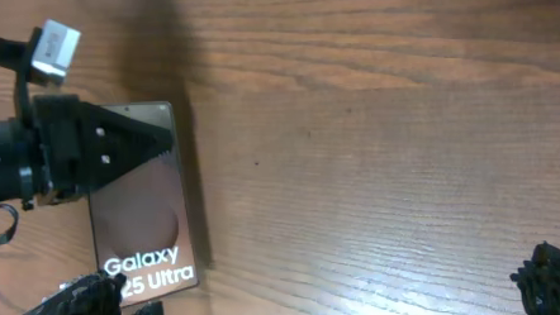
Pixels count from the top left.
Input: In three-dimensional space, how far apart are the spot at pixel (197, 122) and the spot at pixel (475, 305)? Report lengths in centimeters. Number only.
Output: 27
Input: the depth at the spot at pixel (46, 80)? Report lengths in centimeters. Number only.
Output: 31
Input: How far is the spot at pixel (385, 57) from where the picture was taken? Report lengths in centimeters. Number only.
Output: 30
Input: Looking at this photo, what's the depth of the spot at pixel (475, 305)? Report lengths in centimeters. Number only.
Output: 27
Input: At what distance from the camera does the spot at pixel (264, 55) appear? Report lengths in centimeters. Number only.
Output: 36
